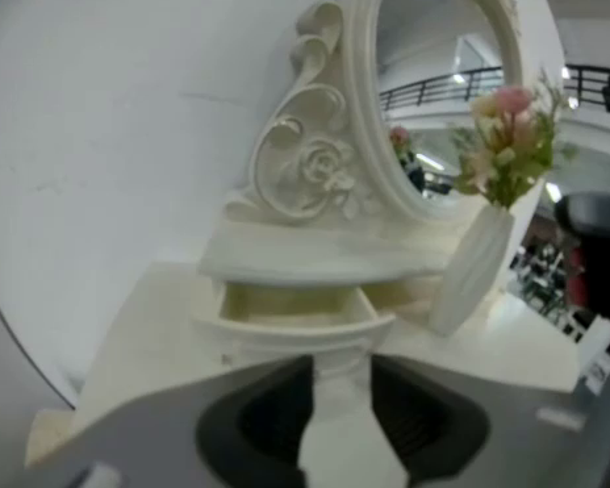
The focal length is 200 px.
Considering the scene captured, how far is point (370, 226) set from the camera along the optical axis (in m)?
0.330

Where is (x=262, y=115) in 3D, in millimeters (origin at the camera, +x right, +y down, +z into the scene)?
(-61, -172, 245)

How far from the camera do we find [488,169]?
160mm

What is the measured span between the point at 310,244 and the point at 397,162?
18.7 centimetres

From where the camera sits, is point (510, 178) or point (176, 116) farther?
point (176, 116)

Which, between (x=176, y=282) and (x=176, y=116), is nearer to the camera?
(x=176, y=116)

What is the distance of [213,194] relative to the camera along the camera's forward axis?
0.905 ft

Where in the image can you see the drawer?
(291, 330)

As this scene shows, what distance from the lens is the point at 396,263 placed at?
0.806ft

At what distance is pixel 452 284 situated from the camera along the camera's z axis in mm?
223

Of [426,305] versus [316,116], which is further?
[426,305]

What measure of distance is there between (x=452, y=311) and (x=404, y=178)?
220mm

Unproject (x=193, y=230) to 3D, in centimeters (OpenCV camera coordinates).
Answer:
(-16.8, -2.1, 28.9)

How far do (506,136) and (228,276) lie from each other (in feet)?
1.031

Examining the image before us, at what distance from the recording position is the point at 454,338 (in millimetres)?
236

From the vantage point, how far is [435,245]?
381 mm

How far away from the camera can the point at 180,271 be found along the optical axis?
288mm

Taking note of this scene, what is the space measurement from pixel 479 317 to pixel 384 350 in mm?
263
